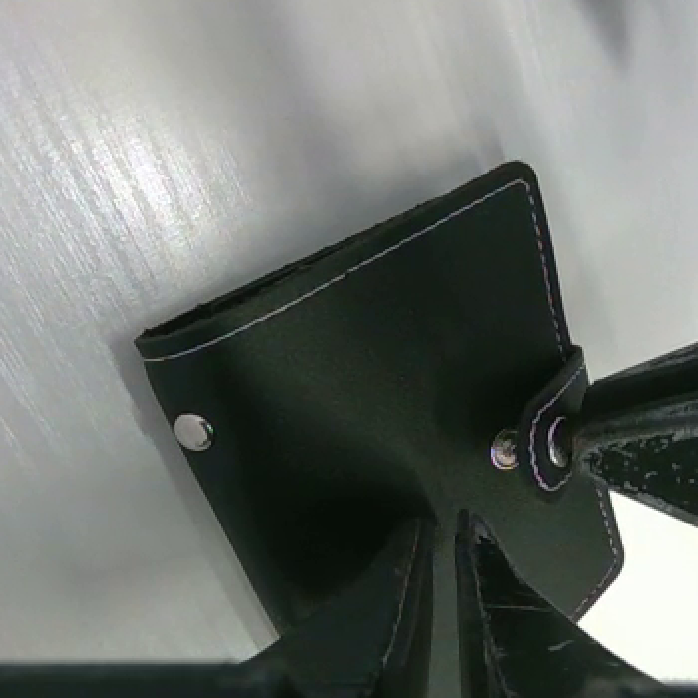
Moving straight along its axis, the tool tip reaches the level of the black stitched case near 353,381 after 12 mm.
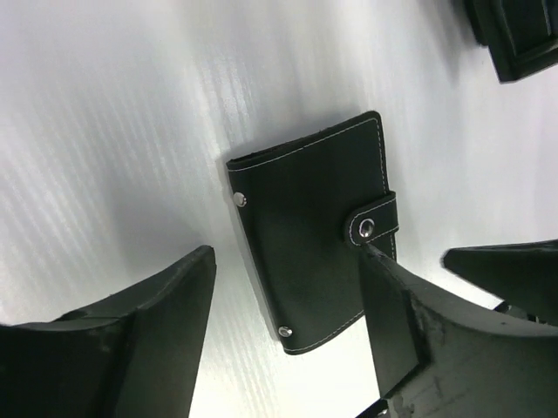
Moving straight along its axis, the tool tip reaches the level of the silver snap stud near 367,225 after 22 mm.
